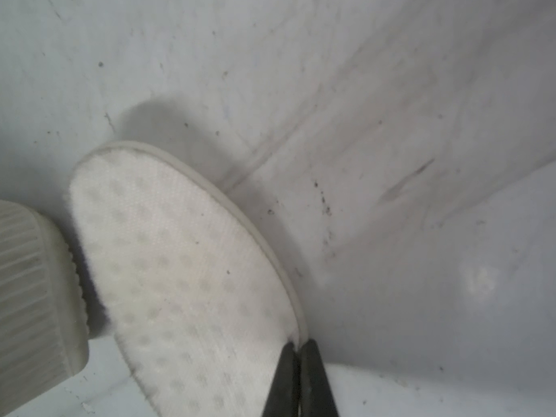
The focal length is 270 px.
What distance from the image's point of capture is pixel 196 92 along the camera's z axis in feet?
0.283

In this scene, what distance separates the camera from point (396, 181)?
71 mm

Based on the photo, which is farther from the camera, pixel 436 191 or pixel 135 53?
pixel 135 53

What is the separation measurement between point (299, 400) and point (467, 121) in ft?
0.275

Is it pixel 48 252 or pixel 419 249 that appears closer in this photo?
pixel 419 249

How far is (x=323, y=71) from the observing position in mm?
71

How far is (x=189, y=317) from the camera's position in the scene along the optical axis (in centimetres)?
9.9

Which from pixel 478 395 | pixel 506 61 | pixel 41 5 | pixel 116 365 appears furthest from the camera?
pixel 116 365

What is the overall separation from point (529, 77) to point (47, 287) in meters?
0.166

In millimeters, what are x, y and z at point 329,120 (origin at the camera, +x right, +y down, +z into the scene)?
(15, -23, 74)

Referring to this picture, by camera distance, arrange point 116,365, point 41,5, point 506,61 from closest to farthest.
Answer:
1. point 506,61
2. point 41,5
3. point 116,365

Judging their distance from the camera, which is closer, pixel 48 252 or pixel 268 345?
pixel 268 345

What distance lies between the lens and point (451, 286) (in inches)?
2.87

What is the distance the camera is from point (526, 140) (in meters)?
0.059

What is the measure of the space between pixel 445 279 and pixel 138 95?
0.110m

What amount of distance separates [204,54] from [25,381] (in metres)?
0.126

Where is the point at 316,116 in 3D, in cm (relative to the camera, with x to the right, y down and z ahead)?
(1.1, -2.4, 7.5)

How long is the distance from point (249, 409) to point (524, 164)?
11.0cm

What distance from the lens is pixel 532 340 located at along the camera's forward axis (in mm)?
69

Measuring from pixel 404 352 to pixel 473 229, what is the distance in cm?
4.2

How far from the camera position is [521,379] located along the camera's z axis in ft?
0.237

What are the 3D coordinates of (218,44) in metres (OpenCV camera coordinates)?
(-0.017, -0.045, 0.080)

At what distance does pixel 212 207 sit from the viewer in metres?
0.083
